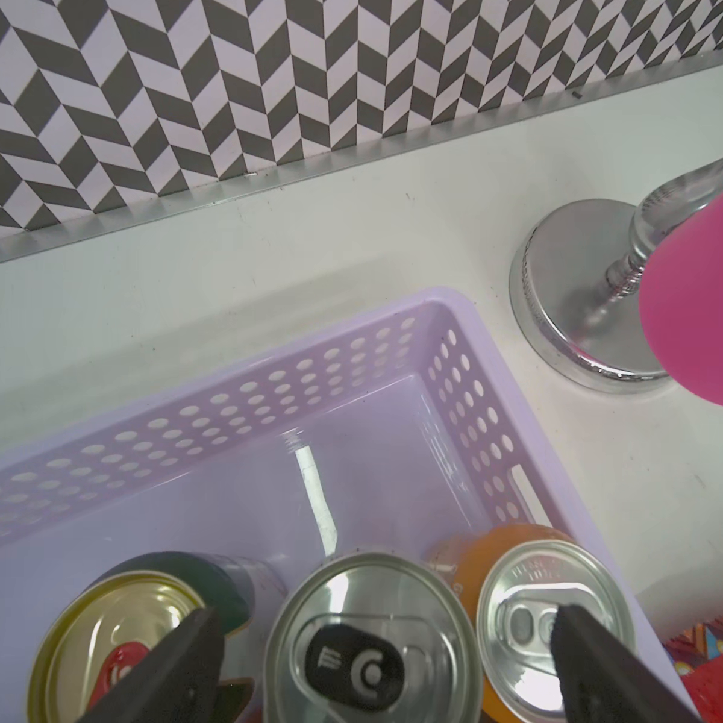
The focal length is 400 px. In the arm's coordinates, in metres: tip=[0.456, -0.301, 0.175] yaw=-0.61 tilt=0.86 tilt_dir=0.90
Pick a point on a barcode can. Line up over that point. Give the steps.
Barcode can: pixel (138, 600)
Where the gripper would land: (362, 610)
Error right in the image ≈ -0.068 m
Error up in the image ≈ 0.000 m
Image right, in the arm's axes = (cos(yaw), sin(yaw)) = (cos(-0.61), sin(-0.61)) = (0.820, -0.573)
Image up, in the arm's axes = (-sin(yaw), cos(yaw)) = (0.573, 0.820)
Move = error right × image right + error up × image up = -0.068 × (0.820, -0.573) + 0.000 × (0.573, 0.820) = (-0.056, 0.039) m
Target = tip + move = (0.456, -0.301) + (-0.056, 0.039) = (0.400, -0.262) m
Distance to move = √((-0.056)² + 0.039²) = 0.068 m
Lined up to begin with (within 0.02 m)? 0.068 ≥ 0.02, so no
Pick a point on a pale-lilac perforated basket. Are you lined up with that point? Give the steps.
Pale-lilac perforated basket: pixel (367, 438)
Where the gripper would land: (362, 610)
Error right in the image ≈ 0.013 m
Error up in the image ≈ 0.080 m
Image right, in the arm's axes = (cos(yaw), sin(yaw)) = (cos(-0.61), sin(-0.61)) = (0.820, -0.573)
Image up, in the arm's axes = (-sin(yaw), cos(yaw)) = (0.573, 0.820)
Move = error right × image right + error up × image up = 0.013 × (0.820, -0.573) + 0.080 × (0.573, 0.820) = (0.056, 0.058) m
Target = tip + move = (0.456, -0.301) + (0.056, 0.058) = (0.512, -0.243) m
Distance to move = √(0.056² + 0.058²) = 0.081 m
Lined up (within 0.02 m)? 0.081 ≥ 0.02, so no
